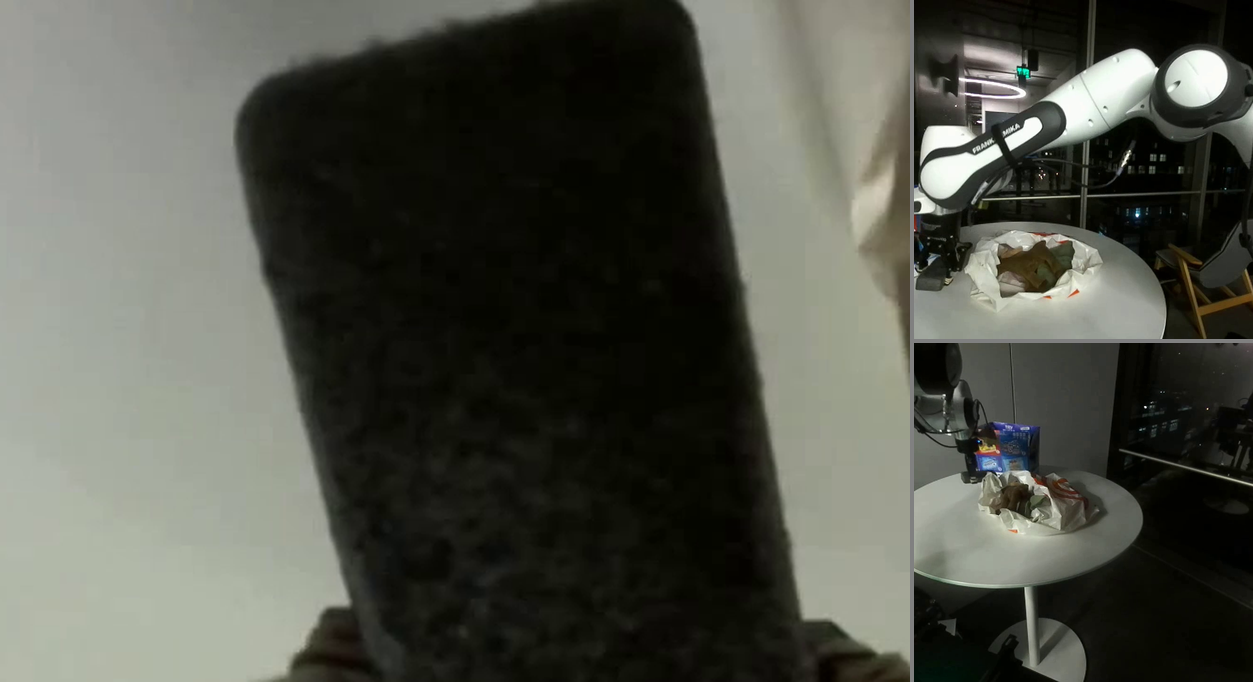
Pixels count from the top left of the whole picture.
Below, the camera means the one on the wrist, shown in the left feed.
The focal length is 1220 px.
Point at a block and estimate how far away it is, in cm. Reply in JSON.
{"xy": [528, 406], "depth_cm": 13.3}
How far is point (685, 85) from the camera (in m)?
0.128
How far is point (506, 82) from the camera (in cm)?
12.6
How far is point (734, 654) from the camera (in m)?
0.137
